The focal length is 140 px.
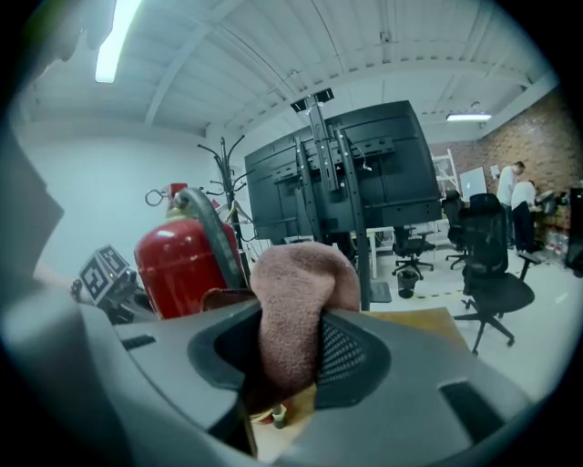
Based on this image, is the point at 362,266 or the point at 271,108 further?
the point at 271,108

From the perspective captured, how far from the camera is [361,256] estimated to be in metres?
0.59

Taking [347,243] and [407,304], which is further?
[347,243]

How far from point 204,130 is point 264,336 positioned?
2.74 meters

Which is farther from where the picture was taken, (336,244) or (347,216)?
(336,244)

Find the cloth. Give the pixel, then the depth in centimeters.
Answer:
[296, 306], 8.9 centimeters

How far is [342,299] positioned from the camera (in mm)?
97

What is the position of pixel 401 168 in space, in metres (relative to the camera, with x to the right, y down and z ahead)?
(0.547, -0.314, 0.536)

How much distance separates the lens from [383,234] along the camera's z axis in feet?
9.18

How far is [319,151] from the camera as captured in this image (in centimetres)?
63.7

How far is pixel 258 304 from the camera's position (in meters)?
0.09

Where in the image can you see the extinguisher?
[178,265]

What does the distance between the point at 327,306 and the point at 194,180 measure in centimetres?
215.3

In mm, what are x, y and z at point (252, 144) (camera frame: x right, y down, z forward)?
(-742, -1713, 2388)

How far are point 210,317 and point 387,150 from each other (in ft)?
2.53

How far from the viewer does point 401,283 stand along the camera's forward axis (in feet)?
4.27

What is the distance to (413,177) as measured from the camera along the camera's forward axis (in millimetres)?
515

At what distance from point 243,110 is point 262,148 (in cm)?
156.1

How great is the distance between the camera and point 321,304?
0.09m
